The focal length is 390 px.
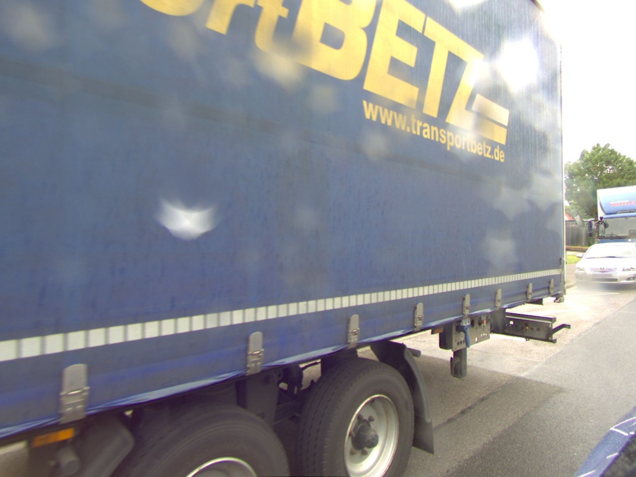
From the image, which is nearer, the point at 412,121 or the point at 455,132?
the point at 412,121

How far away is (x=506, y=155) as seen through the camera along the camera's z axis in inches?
123

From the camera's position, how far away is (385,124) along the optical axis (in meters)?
1.89

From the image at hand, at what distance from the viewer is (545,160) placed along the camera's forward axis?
373 cm

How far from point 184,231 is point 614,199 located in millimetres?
20535

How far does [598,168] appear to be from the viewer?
1667 inches

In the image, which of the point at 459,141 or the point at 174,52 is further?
the point at 459,141

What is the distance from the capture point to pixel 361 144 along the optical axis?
1794 mm

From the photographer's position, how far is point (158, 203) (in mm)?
1159

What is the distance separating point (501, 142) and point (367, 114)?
1.75 metres

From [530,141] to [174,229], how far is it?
10.9 ft

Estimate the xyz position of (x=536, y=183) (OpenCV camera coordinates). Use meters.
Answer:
(1.93, -0.47, 3.57)

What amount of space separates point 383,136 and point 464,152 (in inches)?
34.2

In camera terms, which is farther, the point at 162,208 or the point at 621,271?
the point at 621,271

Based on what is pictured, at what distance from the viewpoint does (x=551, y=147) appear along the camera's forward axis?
386 centimetres

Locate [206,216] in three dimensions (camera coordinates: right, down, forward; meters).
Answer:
(-0.35, -0.07, 1.24)

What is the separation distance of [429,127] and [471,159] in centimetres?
57

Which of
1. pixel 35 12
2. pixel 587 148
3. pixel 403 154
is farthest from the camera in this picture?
pixel 587 148

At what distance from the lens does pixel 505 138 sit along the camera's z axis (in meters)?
3.15

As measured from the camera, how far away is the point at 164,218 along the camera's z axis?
3.85ft

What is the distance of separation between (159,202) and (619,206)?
66.2 ft

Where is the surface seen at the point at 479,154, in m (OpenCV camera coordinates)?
(1.15, -0.58, 2.86)

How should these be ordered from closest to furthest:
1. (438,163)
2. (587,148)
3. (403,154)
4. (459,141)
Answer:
(403,154)
(438,163)
(459,141)
(587,148)
